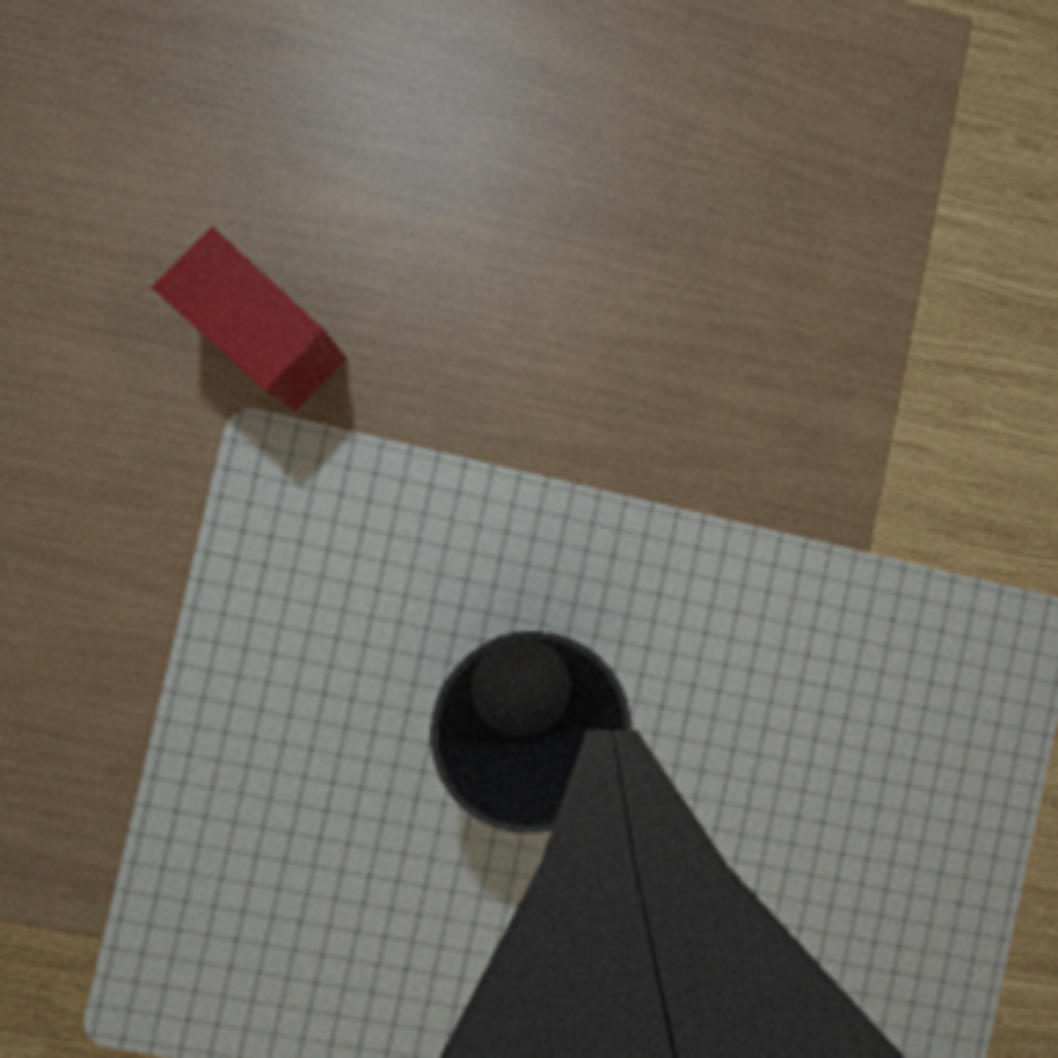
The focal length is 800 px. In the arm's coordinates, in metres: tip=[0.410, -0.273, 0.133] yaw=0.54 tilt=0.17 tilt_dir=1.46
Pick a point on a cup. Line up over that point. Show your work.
Cup: pixel (522, 725)
Going straight down, the gripper lands at: (544, 639)
Error right in the picture ≈ -0.005 m
Error up in the picture ≈ -0.055 m
Picture right, in the arm's axes = (cos(yaw), sin(yaw)) = (cos(0.54), sin(0.54)) = (0.858, 0.514)
Picture up, in the arm's axes = (-sin(yaw), cos(yaw)) = (-0.514, 0.858)
Move = error right × picture right + error up × picture up = -0.005 × (0.858, 0.514) + (-0.055) × (-0.514, 0.858) = (0.024, -0.050) m
Target = tip + move = (0.410, -0.273) + (0.024, -0.050) = (0.434, -0.323) m
Length of the move = √(0.024² + (-0.050)²) = 0.055 m
Lined up before moving (within 0.02 m)? 0.055 ≥ 0.02, so no
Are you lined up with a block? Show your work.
Block: pixel (249, 318)
Going straight down, the gripper lands at: (544, 639)
Error right in the picture ≈ -0.128 m
Error up in the picture ≈ 0.136 m
Picture right, in the arm's axes = (cos(yaw), sin(yaw)) = (cos(0.54), sin(0.54)) = (0.858, 0.514)
Picture up, in the arm's axes = (-sin(yaw), cos(yaw)) = (-0.514, 0.858)
Move = error right × picture right + error up × picture up = -0.128 × (0.858, 0.514) + 0.136 × (-0.514, 0.858) = (-0.180, 0.051) m
Target = tip + move = (0.410, -0.273) + (-0.180, 0.051) = (0.230, -0.222) m
Length of the move = √((-0.180)² + 0.051²) = 0.187 m
Lined up (within 0.02 m)? 0.187 ≥ 0.02, so no
